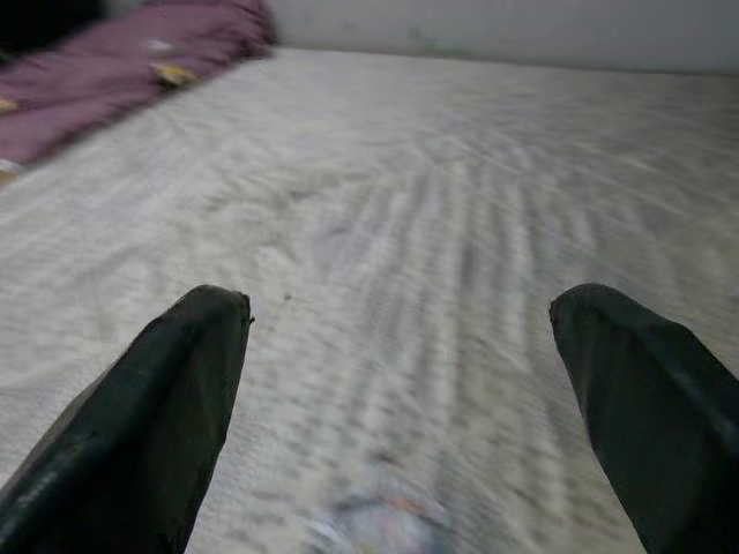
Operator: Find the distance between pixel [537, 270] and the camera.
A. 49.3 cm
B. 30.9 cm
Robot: A
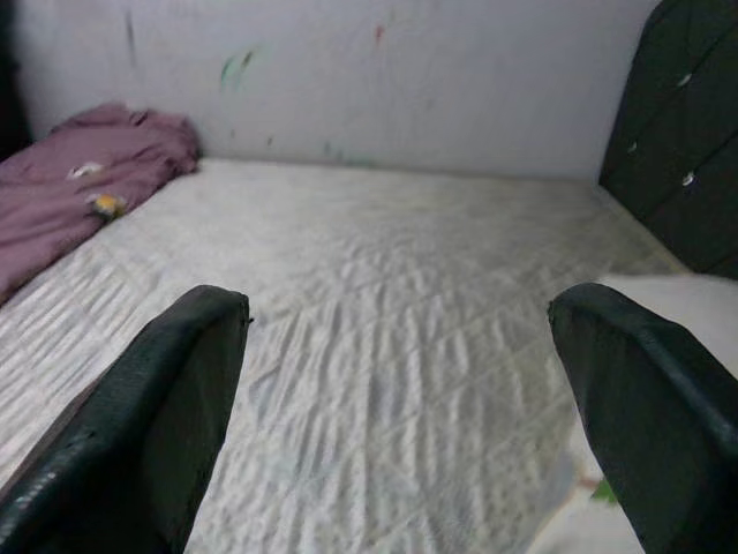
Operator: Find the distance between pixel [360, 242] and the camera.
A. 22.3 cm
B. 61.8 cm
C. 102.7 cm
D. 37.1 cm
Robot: C
